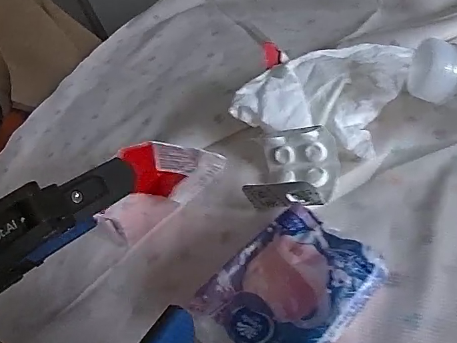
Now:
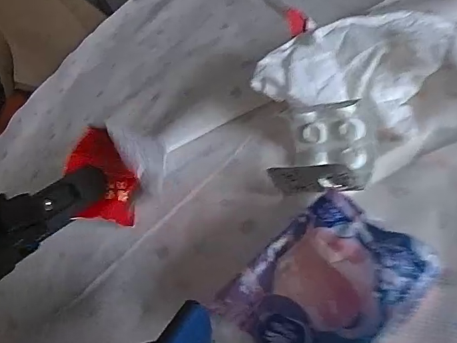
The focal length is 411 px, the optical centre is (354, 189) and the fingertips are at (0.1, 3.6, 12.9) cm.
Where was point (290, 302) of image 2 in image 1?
[257, 298]
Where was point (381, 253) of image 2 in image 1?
[334, 256]
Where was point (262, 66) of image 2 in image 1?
[240, 95]
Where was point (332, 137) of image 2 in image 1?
[299, 158]
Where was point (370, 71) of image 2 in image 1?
[333, 100]
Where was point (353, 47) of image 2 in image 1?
[319, 77]
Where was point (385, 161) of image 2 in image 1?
[346, 179]
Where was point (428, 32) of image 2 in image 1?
[389, 62]
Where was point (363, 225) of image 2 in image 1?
[320, 234]
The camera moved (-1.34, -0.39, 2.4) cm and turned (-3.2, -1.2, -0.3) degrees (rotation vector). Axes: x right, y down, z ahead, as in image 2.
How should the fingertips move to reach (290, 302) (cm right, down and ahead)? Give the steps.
Match in image 1: (257, 298)
Lens distortion: small
Corrected for the turn = (257, 298) rotated by (3.2, 1.2, 0.3) degrees = (267, 273)
Parallax in y = 273 − 302 = -29 px
Pixels from centre = 273 − 189 = 84 px
Depth = (focal length × move down − pixels from centre × move ahead) / parallax = (411 × (-0.39) − 84 × 2.4) / (-29) = (-160.29 − 201.6) / (-29) = -361.89 / (-29) = 12.5 cm
Right of the camera ≈ -2.0 cm
Down from the camera ≈ 3.6 cm
Offset = (right, down, depth) − fingertips = (-2.0, 3.6, 12.5) − (0.1, 3.6, 12.9) = (-2.1, 0.0, -0.4) cm
Between the fingers? maybe
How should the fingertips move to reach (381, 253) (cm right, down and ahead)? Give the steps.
Match in image 1: (334, 256)
Lens distortion: small
Corrected for the turn = (334, 256) rotated by (3.2, 1.2, 0.3) degrees = (342, 232)
Parallax in x = 342 − 381 = -39 px
Pixels from centre = 342 − 354 = -12 px
Depth = (focal length × move right − pixels from centre × move ahead) / parallax = (411 × (-1.34) − (-12) × 2.4) / (-39) = (-550.74 − (-28.8)) / (-39) = -521.94 / (-39) = 13.4 cm
Right of the camera = (x − centre x) × depth / focal length = (381 − 354) × 13.4 / 411 = 0.9 cm
Down from the camera = (y − centre y) × depth / focal length = (253 − 189) × 13.4 / 411 = 2.1 cm
Offset = (right, down, depth) − fingertips = (0.9, 2.1, 13.4) − (0.1, 3.6, 12.9) = (0.8, -1.5, 0.5) cm
Between the fingers? maybe
